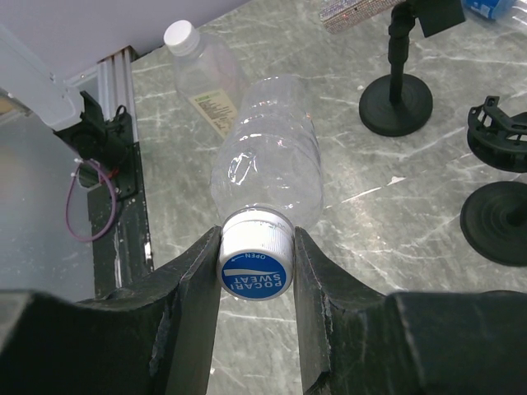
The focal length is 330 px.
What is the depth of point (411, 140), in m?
0.489
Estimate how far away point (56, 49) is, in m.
0.730
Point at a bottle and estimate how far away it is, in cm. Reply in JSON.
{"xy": [266, 178], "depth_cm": 15.5}
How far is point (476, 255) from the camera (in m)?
0.412
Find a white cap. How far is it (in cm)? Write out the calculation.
Location: (255, 262)
Endpoints: (252, 300), (259, 209)
Apparent size = sqrt((259 - 252)^2 + (300 - 209)^2) = 91 px
Actual size: about 3.6 cm
Distance = focal length * actual size / apparent size = 330 * 3.6 / 91 = 13.1 cm
